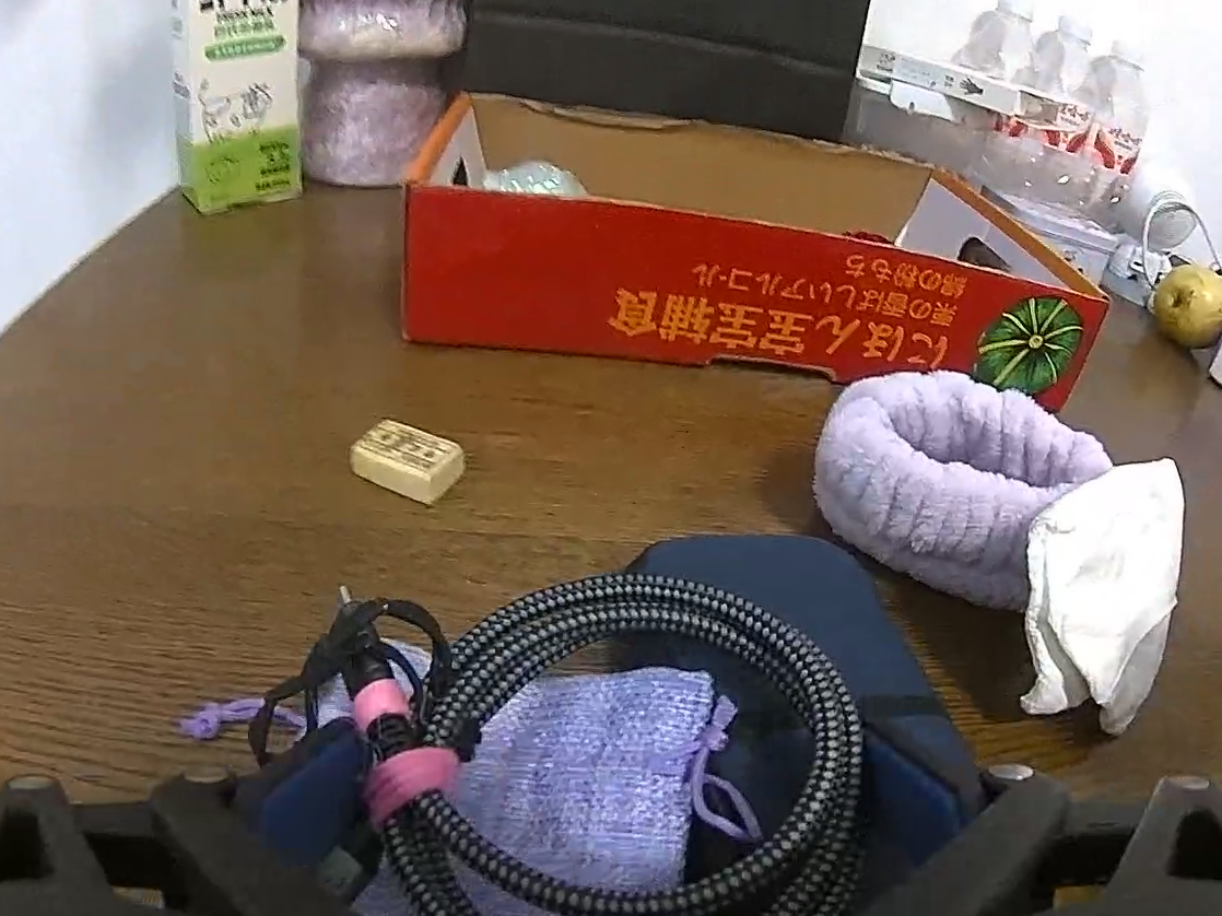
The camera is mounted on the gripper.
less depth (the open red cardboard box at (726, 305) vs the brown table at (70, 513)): brown table
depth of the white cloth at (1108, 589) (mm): 194
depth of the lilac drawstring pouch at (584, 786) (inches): 5.7
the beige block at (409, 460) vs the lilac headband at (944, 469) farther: beige block
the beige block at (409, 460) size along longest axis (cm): 3.6
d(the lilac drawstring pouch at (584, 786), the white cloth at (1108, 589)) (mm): 153
